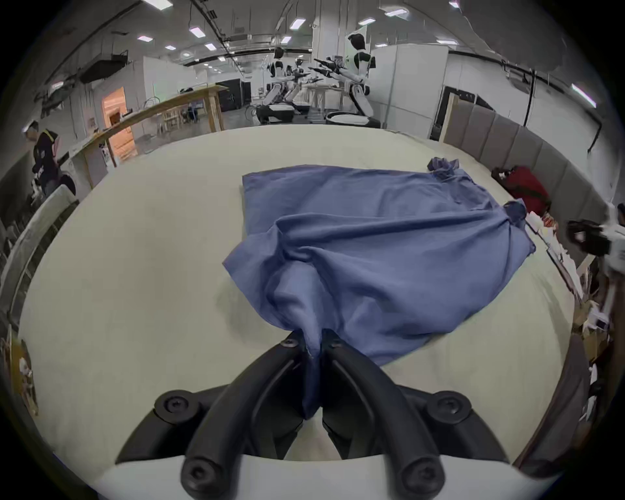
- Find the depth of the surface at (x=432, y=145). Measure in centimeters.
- 71.6 cm.
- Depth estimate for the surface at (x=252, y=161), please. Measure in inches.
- 14.2 in.
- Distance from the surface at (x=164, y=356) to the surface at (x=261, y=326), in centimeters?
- 9.2 cm.
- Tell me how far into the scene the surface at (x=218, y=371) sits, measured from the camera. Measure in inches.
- 4.2 in.
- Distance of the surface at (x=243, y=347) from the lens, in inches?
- 4.8 in.
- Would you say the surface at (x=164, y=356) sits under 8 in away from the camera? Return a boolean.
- True
